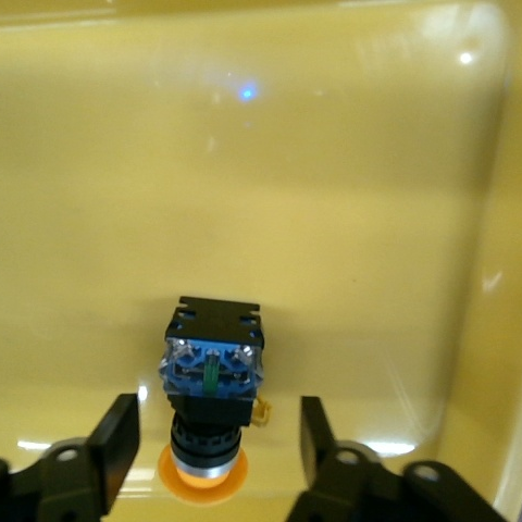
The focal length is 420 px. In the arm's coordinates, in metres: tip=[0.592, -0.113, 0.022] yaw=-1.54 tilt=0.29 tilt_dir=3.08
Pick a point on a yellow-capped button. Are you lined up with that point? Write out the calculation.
Yellow-capped button: at (212, 371)
Spot straight below the gripper: (221, 415)
Error right in the picture: about -0.002 m
Error up in the picture: about 0.027 m
Picture right, in the arm's axes = (cos(yaw), sin(yaw)) = (cos(-1.54), sin(-1.54)) = (0.031, -1.000)
Picture up, in the arm's axes = (-sin(yaw), cos(yaw)) = (1.000, 0.031)
Move = error right * picture right + error up * picture up = -0.002 * (0.031, -1.000) + 0.027 * (1.000, 0.031) = (0.027, 0.003) m
Goal = tip + move = (0.592, -0.113) + (0.027, 0.003) = (0.619, -0.110) m
Distance to move = sqrt(0.027^2 + 0.003^2) = 0.027 m
Lined up (within 0.02 m)? 0.027 >= 0.02, so no
